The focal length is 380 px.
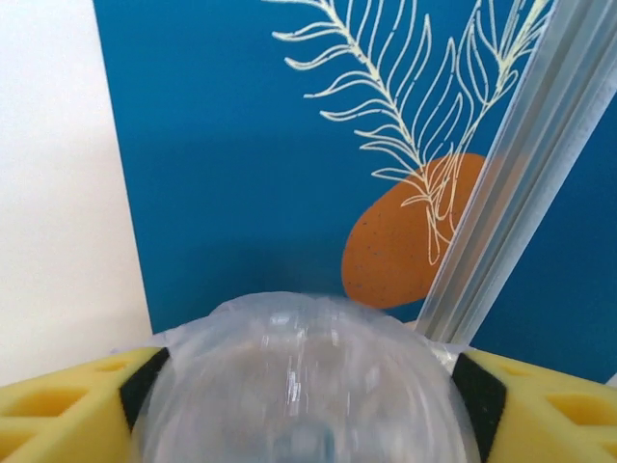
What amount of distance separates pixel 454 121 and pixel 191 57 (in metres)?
0.172

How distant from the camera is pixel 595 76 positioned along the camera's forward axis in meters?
0.229

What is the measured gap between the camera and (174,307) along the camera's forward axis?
27.0cm

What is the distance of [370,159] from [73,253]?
19.1 cm

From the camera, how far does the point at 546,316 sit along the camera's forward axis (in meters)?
0.297

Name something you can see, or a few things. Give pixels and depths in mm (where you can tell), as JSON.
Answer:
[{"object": "clear bottle", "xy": [304, 375]}, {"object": "metal post", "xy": [520, 192], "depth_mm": 281}]

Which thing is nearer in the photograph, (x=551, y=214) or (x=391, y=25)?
(x=391, y=25)

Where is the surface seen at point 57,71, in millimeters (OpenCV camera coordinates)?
(-110, -70, 165)

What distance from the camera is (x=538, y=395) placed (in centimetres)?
6.8

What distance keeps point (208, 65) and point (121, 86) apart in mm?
42

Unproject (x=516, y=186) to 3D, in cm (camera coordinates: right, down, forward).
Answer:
(15.7, -3.3, 28.1)

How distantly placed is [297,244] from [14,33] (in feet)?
0.614

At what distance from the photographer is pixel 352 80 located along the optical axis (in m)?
0.213

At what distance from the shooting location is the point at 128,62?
172mm

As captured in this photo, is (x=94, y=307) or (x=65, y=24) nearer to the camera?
(x=65, y=24)

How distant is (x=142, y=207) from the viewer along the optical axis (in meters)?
0.217

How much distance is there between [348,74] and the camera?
8.28 inches

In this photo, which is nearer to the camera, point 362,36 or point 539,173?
point 362,36
